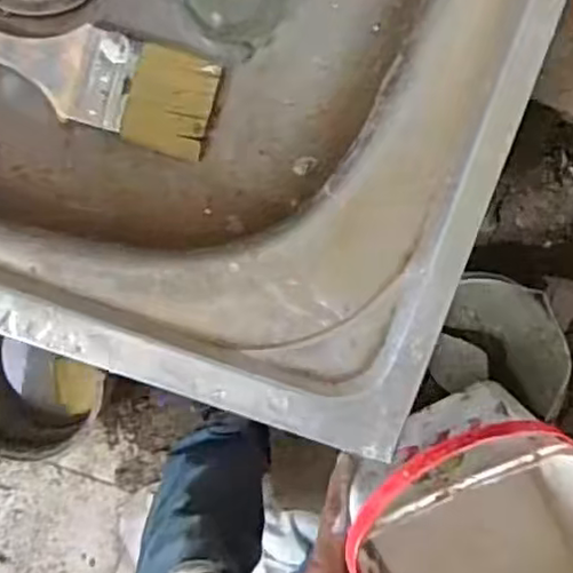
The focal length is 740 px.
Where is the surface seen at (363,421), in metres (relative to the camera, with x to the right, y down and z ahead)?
(0.039, 0.067, 0.364)

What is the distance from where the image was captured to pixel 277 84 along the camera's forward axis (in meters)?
0.463

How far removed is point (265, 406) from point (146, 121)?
203mm

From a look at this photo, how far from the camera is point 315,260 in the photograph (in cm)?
36.8

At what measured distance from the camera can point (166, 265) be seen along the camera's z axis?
36.7 cm

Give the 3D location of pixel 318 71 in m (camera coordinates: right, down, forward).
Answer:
(0.021, -0.132, 0.455)

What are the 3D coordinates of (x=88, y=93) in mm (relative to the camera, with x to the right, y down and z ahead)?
(-119, -117, 456)

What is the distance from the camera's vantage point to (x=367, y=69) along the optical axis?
1.440 feet

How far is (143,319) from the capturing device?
0.363 m

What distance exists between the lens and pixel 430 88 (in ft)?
1.190

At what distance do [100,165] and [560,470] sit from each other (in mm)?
400

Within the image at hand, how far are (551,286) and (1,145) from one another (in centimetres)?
93.2

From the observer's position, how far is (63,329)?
35.4 centimetres

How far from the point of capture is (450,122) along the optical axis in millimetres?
365

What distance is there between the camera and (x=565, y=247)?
117.7 cm

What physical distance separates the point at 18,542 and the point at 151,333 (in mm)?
1077
